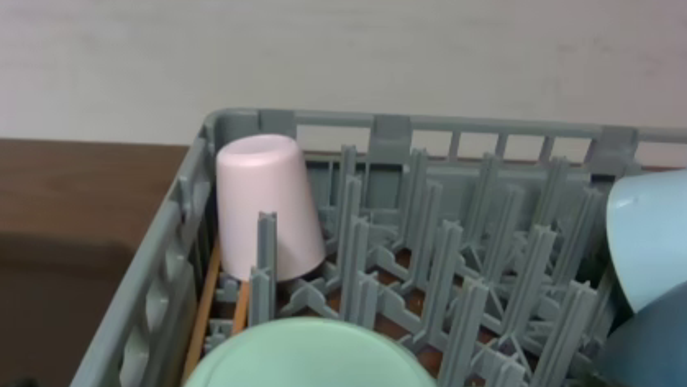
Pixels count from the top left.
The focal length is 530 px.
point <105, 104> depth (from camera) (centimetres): 58
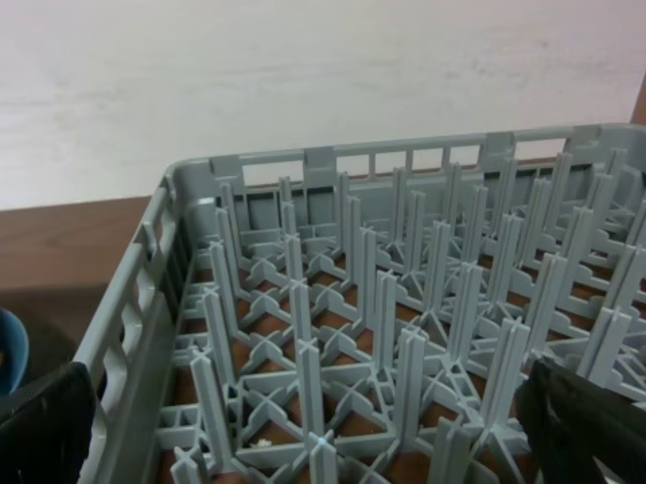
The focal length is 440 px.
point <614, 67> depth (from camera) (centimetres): 59
